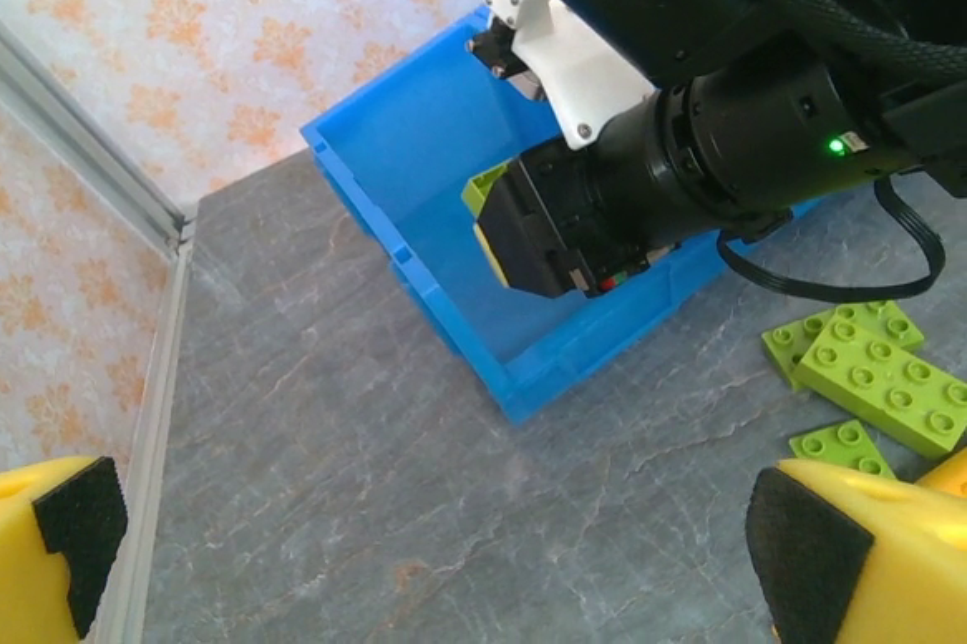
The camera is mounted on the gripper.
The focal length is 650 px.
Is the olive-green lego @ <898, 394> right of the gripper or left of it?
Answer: Pretty sure it's right.
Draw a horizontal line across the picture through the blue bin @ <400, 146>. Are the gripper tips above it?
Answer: No.
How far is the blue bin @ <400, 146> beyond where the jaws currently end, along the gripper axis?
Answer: 40.4cm in the pointing direction.
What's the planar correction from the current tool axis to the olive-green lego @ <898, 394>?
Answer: It's 20.3cm to the right and 11.0cm down in the gripper's frame.
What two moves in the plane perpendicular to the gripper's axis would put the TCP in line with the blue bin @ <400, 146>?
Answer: The alignment correction needed for the blue bin @ <400, 146> in the gripper's frame is 2.8cm to the left and 7.4cm down.
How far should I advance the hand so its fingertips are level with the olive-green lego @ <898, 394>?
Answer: Around 16.2cm to go.
